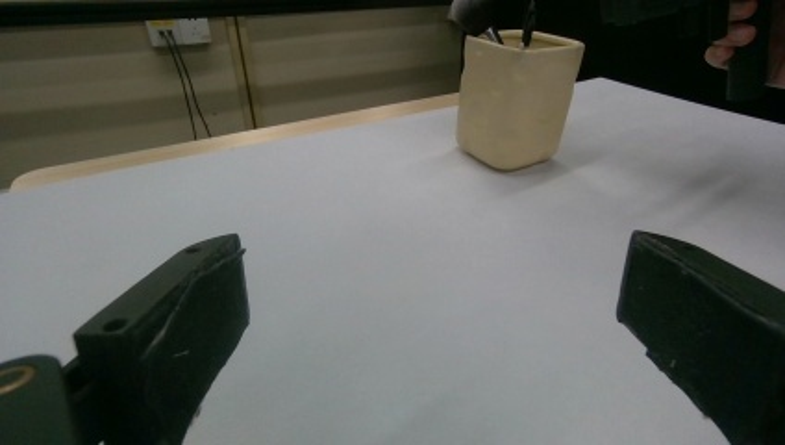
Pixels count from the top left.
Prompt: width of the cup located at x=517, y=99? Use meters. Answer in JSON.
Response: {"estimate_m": 0.097}

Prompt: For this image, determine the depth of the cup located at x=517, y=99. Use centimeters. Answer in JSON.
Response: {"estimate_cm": 33.1}

